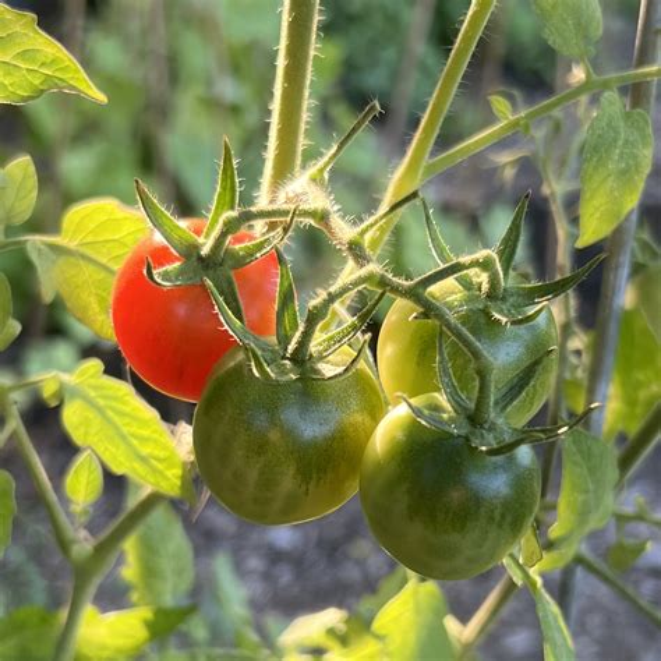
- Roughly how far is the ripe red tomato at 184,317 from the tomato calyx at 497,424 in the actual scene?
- Roughly 6.2 cm.
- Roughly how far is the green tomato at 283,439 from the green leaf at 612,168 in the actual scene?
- Roughly 8.4 cm.
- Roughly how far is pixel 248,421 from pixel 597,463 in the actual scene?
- Roughly 9.2 cm.
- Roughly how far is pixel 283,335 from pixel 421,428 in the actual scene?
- Roughly 2.7 cm.
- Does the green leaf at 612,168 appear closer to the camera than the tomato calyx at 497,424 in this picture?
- No.
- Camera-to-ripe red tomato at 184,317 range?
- The depth is 29.6 cm.
